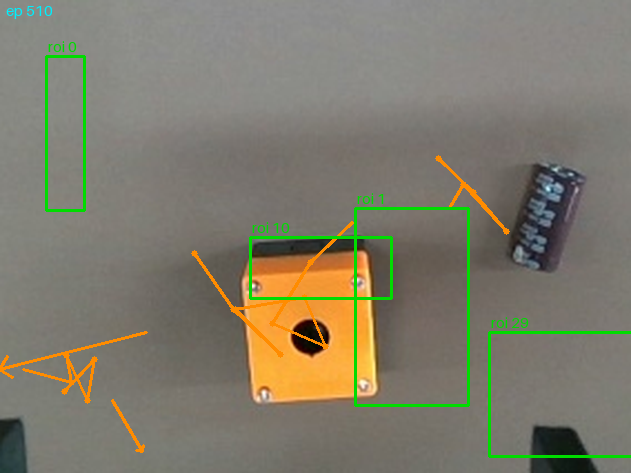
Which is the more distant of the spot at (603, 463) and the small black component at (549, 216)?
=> The spot at (603, 463) lies farther out.
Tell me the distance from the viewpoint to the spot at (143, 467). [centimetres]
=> Somewhere near 59.9 cm.
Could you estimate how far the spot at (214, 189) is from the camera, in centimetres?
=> 53.7 cm, roughly.
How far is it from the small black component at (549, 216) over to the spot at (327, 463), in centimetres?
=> Best guess: 22.5 cm.
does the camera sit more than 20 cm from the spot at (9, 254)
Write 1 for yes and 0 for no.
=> 1
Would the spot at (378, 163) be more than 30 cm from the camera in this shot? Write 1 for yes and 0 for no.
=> 1
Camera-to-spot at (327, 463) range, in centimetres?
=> Somewhere near 59.6 cm.
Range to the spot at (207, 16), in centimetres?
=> Looks like 50.3 cm.
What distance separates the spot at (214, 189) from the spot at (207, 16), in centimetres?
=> About 10.7 cm apart.
